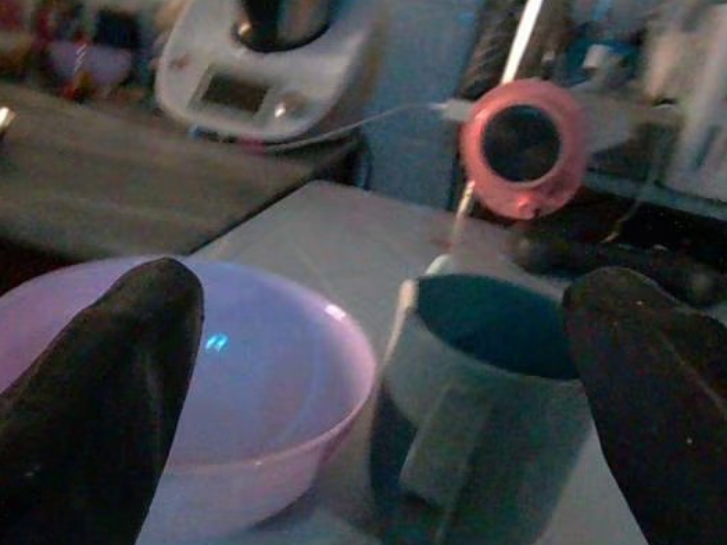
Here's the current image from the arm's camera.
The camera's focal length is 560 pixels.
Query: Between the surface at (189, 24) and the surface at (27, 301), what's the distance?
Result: around 25.1 inches
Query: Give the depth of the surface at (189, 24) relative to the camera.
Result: around 29.8 inches
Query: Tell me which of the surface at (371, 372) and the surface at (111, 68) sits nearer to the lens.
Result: the surface at (371, 372)
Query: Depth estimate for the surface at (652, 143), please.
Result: around 23.5 inches
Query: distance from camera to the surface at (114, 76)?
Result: around 35.0 inches
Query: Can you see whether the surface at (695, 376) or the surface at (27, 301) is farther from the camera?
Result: the surface at (27, 301)
